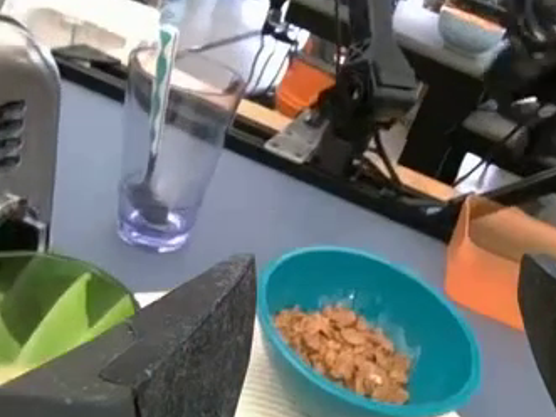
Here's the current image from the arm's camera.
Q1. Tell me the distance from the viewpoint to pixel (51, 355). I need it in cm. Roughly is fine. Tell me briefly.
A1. 27 centimetres from the camera.

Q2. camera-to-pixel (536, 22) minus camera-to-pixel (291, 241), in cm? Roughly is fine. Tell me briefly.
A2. Just about -13 centimetres.

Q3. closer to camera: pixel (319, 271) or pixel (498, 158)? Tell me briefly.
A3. Closer: pixel (319, 271)

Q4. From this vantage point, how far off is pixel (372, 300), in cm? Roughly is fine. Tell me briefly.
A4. Roughly 42 centimetres from the viewpoint.

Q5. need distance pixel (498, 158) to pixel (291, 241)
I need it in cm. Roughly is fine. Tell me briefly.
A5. Estimated: 48 centimetres.

